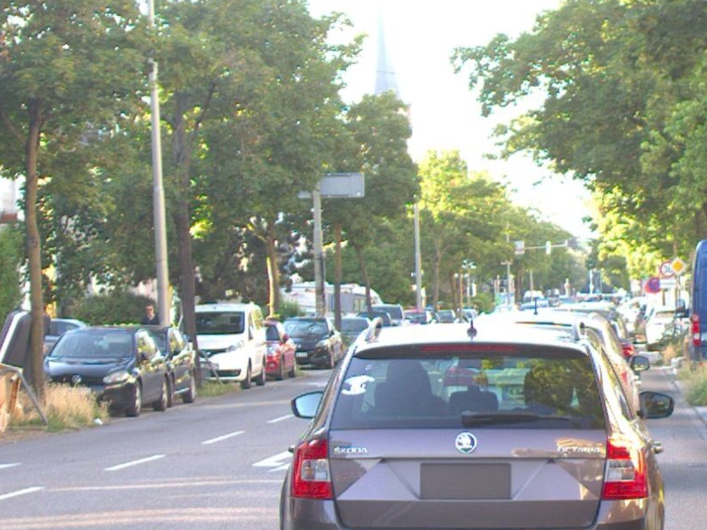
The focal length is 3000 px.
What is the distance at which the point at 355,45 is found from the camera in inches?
3033

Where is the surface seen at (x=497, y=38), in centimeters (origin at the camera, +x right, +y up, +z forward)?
(311, 486, 6480)

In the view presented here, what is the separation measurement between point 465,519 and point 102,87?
32.3m

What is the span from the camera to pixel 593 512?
12.6 metres

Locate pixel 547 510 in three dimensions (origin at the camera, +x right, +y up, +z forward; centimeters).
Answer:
(81, -102, 1254)

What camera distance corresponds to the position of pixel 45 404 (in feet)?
147

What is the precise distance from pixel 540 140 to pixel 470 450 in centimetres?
6425

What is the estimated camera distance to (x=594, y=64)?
66938 millimetres

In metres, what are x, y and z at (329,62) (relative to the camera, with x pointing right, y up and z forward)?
(-0.51, 4.38, 65.62)

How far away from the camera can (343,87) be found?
74.2 metres

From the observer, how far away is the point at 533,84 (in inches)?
2486

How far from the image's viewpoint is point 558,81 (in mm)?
64856

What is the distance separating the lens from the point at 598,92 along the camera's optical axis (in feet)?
222

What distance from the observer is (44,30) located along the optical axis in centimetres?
4436
